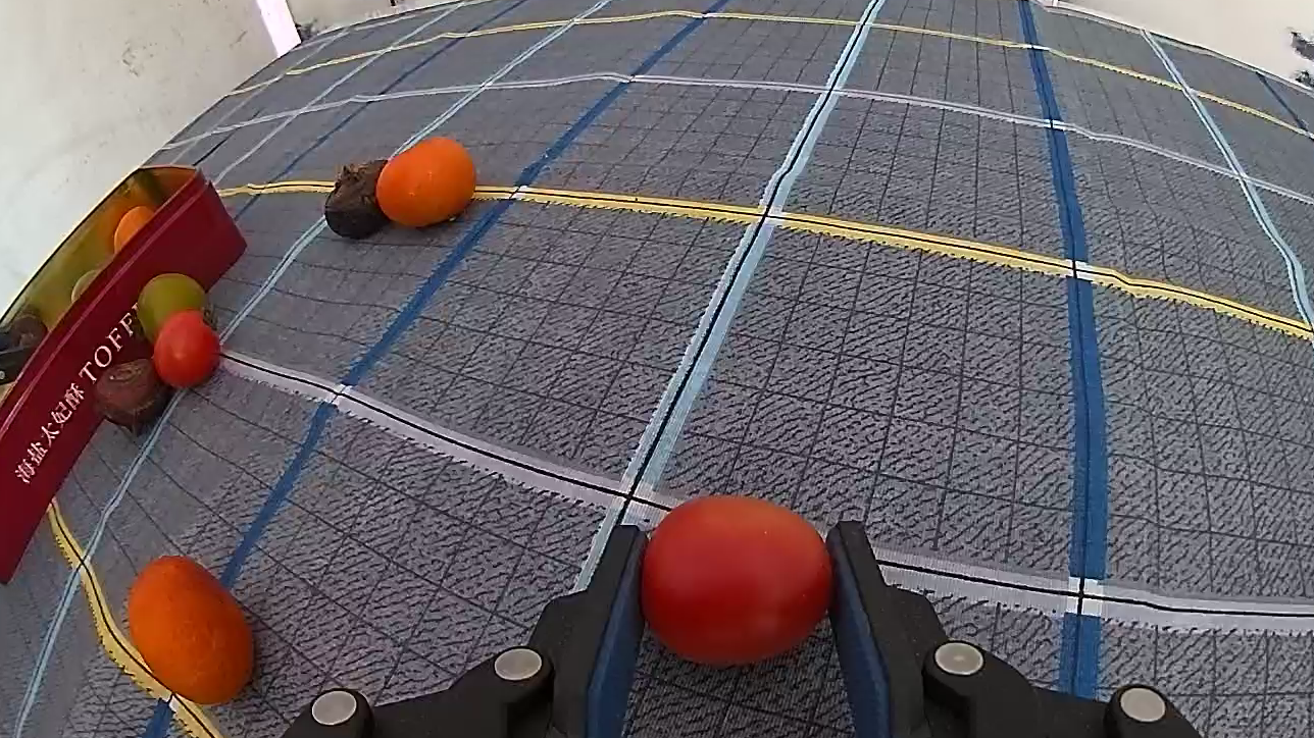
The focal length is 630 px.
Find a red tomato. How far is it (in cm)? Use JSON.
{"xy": [733, 576], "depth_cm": 9.6}
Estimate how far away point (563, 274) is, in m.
0.20
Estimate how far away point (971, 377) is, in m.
0.15
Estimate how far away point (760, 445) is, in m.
0.15
